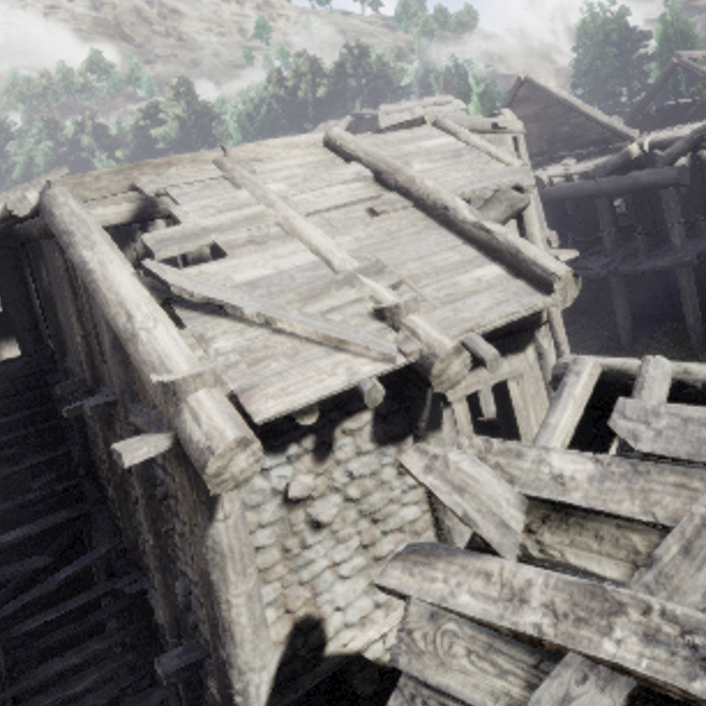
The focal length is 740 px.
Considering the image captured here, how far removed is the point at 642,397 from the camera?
4821mm

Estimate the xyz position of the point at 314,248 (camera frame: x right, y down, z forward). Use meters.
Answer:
(-0.48, -1.50, 10.38)

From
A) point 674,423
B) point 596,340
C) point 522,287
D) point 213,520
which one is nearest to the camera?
point 674,423

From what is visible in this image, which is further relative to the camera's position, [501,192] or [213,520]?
[501,192]

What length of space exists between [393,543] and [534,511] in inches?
177

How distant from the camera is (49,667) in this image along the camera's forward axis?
1255 centimetres

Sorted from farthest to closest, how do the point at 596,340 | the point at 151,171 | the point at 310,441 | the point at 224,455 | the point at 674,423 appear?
the point at 596,340 → the point at 151,171 → the point at 310,441 → the point at 224,455 → the point at 674,423

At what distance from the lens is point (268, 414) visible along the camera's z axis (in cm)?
780

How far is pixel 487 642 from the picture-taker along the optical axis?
4443 millimetres

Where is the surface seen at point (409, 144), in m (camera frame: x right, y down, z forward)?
(1.07, -3.98, 13.63)

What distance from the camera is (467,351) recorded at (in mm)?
8501

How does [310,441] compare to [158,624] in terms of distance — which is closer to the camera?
[310,441]

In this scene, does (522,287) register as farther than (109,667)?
No

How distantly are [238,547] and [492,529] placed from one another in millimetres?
3892

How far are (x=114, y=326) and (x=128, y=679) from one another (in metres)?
5.84

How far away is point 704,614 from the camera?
142 inches

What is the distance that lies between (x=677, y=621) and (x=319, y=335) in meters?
5.56

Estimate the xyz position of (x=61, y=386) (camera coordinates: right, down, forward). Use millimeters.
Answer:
(-4360, 362, 12720)

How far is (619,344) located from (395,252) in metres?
13.4

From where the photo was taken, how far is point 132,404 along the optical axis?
9911 millimetres

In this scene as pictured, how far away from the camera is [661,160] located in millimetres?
18273

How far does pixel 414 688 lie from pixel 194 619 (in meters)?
5.69

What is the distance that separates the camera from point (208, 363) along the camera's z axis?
827cm
